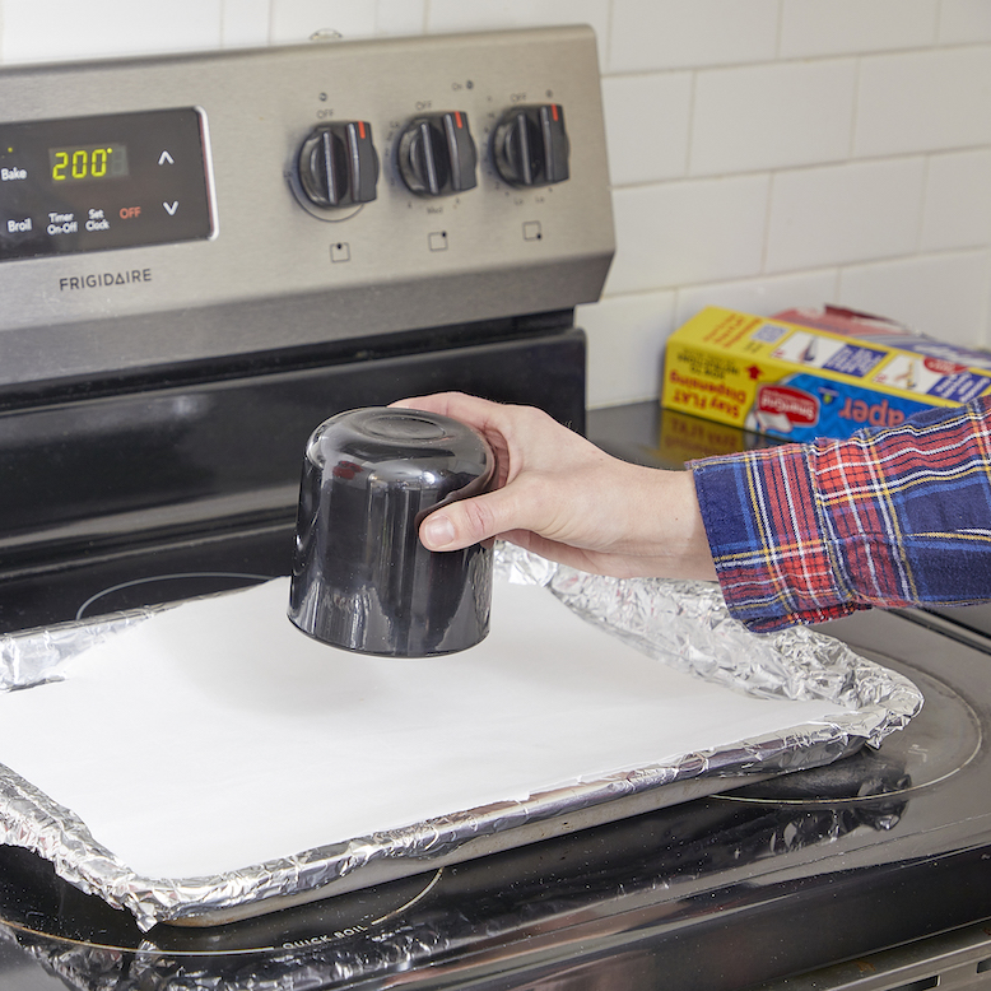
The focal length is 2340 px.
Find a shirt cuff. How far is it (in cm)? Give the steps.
Position in the image: (771, 538)
Edge pixels: (736, 454), (805, 622)
Apparent span = √((805 - 736)² + (622 - 454)²) = 182 px
Real span ≈ 8.1 cm
Depth = focal length · real span / apparent span = 2340 · 8.1 / 182 = 104.1 cm
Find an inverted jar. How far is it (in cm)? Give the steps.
Position in the image: (381, 536)
Edge pixels: (385, 408), (394, 655)
Apparent span = √((394 - 385)² + (655 - 408)²) = 247 px
Real span ≈ 10.5 cm
Depth = focal length · real span / apparent span = 2340 · 10.5 / 247 = 99.5 cm
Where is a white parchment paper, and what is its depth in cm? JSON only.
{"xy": [340, 725], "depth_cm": 104.8}
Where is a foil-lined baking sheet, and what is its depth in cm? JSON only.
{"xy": [352, 775], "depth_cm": 99.8}
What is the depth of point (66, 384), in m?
1.265
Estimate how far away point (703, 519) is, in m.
1.052
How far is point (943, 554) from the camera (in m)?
1.018
